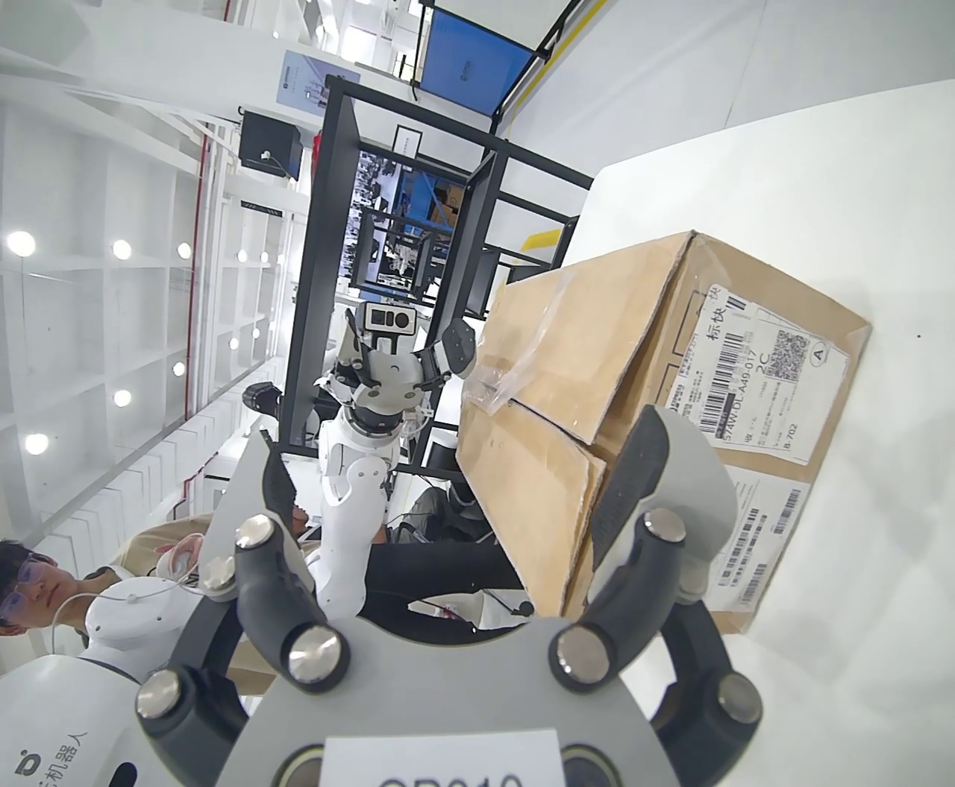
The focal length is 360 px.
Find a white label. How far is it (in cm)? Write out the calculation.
Position in the image: (757, 384)
Endpoints: (729, 449), (782, 319)
Apparent size = sqrt((782 - 729)^2 + (449 - 319)^2) = 140 px
Real size: about 8.4 cm
Depth = focal length * real size / apparent size = 360 * 8.4 / 140 = 21.6 cm
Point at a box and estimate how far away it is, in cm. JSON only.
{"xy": [684, 323], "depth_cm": 19.2}
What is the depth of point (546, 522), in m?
0.258
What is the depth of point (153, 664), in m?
0.403
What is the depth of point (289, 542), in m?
0.082
